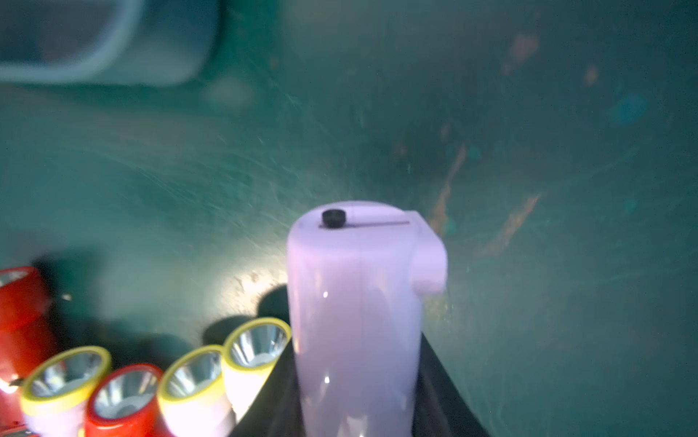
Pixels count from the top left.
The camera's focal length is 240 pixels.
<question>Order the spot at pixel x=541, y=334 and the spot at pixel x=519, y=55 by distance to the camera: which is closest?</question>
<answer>the spot at pixel x=519, y=55</answer>
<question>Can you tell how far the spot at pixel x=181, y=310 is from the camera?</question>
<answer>19.7 cm</answer>
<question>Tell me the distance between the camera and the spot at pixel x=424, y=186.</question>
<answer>16.4 cm</answer>
